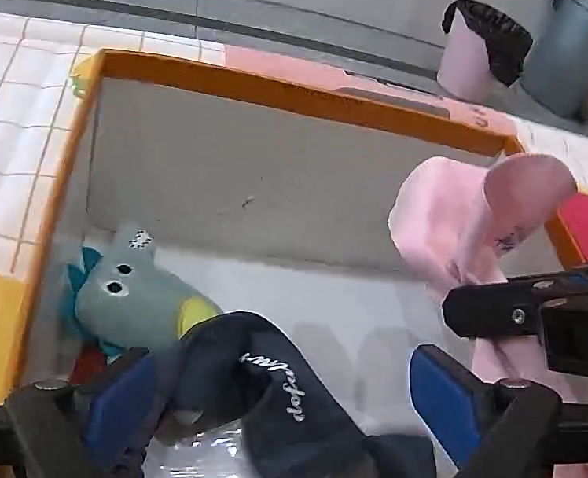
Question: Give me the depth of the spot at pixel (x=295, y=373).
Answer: 0.270 m.

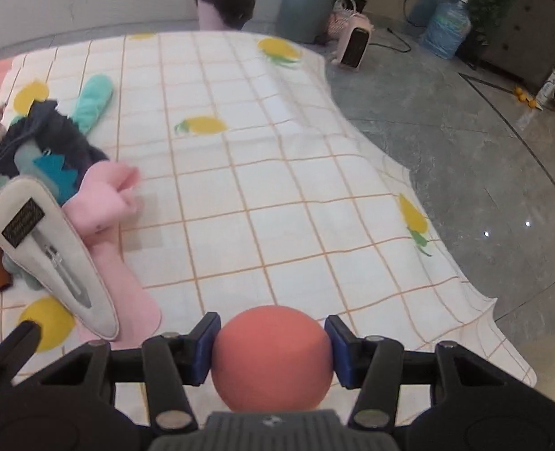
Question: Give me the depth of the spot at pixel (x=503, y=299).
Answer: 0.849 m.

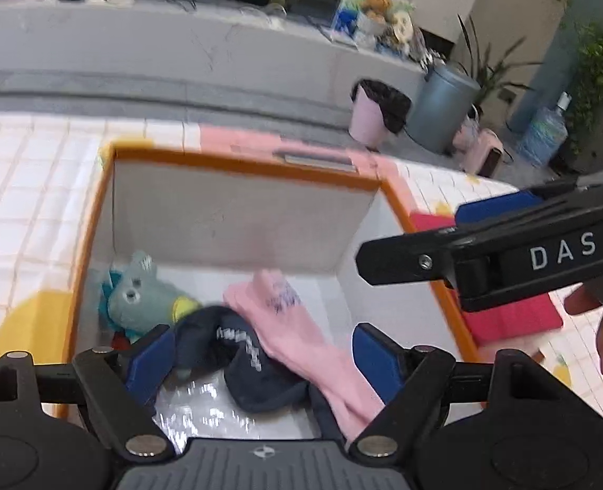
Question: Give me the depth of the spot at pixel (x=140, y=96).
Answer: 1.346 m.

